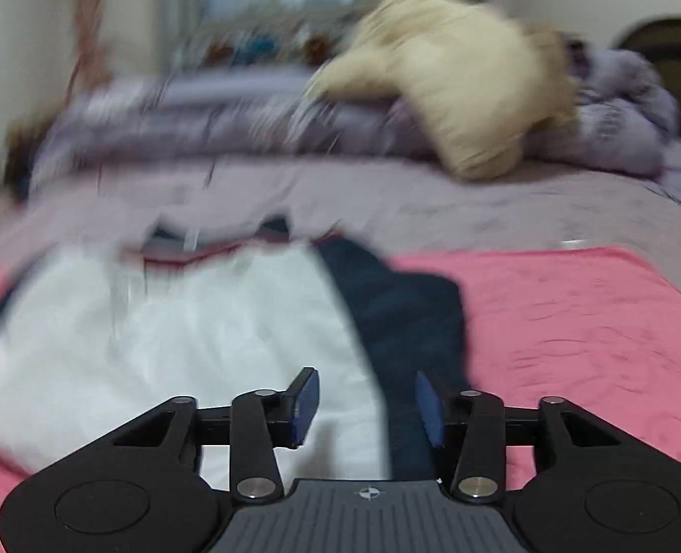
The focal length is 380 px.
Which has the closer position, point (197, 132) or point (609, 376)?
point (609, 376)

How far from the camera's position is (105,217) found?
61.4 cm

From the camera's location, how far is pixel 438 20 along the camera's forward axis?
65.1 centimetres

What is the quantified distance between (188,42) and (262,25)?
2.046ft

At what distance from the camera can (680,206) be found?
0.503 metres

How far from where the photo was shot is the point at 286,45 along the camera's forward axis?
98.66 inches

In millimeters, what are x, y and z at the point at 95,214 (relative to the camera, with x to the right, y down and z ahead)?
(-494, -126, 636)

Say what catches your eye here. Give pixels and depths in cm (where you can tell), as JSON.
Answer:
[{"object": "lilac sheet", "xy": [463, 202], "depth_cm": 53.9}, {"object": "navy sleeve", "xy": [407, 318]}]

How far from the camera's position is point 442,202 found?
545 millimetres

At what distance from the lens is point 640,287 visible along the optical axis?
0.308 m

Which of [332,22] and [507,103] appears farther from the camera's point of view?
[332,22]

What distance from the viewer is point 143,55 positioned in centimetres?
189.6

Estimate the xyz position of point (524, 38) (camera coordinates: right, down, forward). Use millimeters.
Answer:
(363, -495, 593)

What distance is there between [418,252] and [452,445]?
0.349m

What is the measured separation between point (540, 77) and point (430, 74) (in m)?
0.217

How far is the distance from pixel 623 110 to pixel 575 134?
160mm

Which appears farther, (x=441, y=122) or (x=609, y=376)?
(x=441, y=122)

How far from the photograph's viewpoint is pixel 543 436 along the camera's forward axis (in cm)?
7.1
